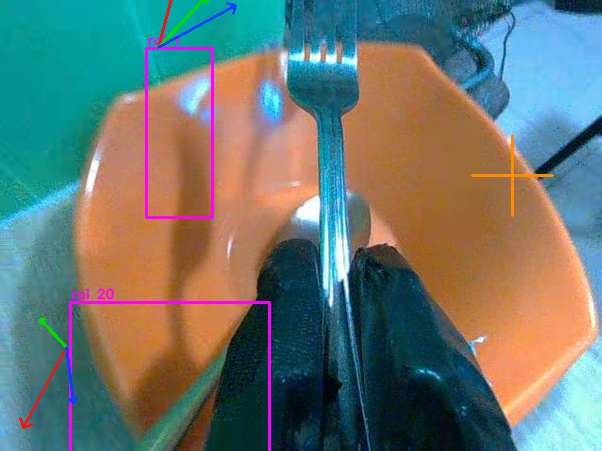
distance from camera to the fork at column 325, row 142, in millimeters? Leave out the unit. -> 114
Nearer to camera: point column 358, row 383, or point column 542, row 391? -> point column 358, row 383
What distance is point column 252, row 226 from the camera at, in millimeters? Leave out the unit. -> 218
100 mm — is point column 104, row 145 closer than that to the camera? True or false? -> false
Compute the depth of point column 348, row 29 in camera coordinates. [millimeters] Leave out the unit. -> 130
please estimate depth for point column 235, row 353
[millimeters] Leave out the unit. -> 64
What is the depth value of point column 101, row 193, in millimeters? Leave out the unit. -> 162
